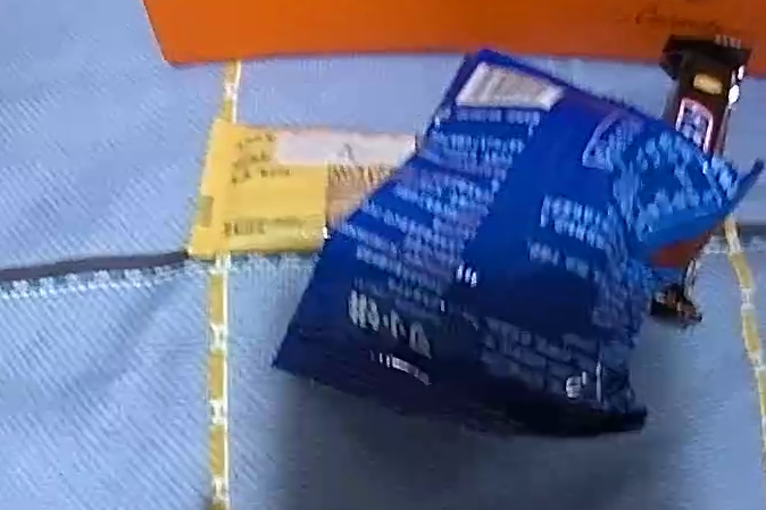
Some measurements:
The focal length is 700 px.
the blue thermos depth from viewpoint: No blue thermos in this image.
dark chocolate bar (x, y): (x=701, y=86)
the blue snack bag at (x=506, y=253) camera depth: 5.7 inches.
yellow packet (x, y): (x=269, y=185)
